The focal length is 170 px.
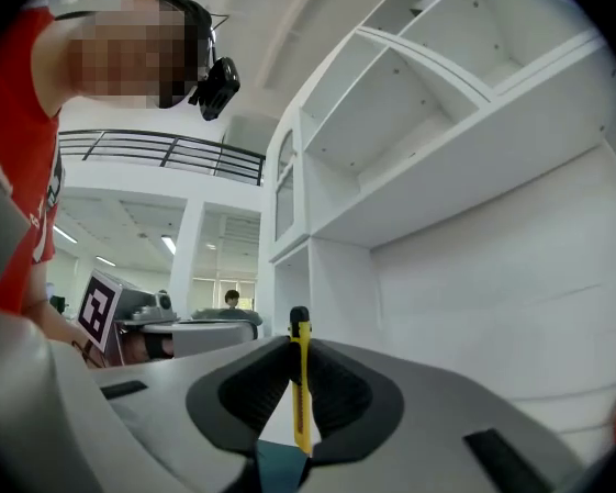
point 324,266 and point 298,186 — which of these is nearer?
point 324,266

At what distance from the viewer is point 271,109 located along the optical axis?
105.74 inches

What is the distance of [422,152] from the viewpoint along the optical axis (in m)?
0.177

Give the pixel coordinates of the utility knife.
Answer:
[300, 395]

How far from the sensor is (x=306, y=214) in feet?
1.377

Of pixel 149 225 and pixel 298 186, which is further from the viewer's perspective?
pixel 149 225

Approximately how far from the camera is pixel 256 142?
10.630 ft

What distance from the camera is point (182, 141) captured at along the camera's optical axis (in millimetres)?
1988

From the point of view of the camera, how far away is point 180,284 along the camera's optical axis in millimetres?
1391

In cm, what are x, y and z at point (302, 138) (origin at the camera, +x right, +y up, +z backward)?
(-1.8, 37.2, -51.8)

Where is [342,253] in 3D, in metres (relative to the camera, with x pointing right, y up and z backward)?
(0.091, -0.017, -0.438)

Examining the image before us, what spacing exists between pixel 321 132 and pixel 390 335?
24.58 inches

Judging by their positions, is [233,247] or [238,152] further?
[233,247]

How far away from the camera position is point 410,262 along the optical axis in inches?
15.69

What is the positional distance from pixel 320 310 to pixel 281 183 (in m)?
0.500

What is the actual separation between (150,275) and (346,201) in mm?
6602

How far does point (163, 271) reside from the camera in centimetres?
447.2

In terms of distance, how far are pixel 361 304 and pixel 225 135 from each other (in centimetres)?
385.9
